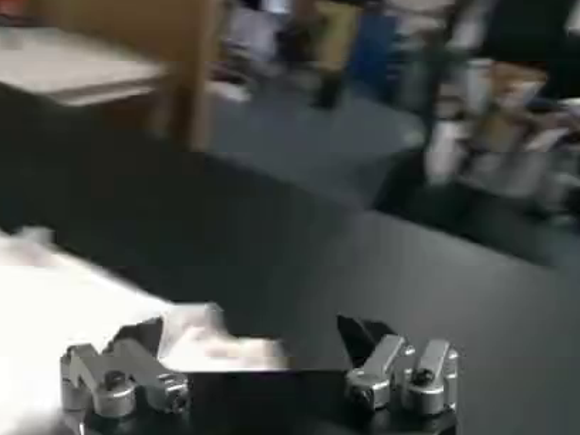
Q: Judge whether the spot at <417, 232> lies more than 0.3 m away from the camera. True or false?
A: True
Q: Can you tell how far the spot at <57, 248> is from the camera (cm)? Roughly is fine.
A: 32 cm
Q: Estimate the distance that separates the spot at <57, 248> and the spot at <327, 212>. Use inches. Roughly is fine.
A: 11 in
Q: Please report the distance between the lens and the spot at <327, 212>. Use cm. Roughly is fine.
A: 50 cm
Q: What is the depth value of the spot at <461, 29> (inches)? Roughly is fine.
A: 115 in
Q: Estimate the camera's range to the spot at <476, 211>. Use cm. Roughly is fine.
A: 144 cm
